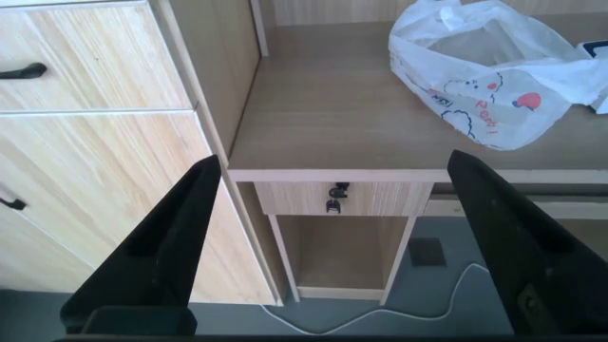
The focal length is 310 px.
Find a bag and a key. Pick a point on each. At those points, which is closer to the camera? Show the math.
Bag: at (494, 71), depth ≈ 38.5 cm
Key: at (334, 194), depth ≈ 48.1 cm
Comparison: 38.5 < 48.1
Closer to the camera: bag
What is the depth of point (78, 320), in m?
0.07
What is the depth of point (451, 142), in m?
0.46
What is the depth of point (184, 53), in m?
0.34
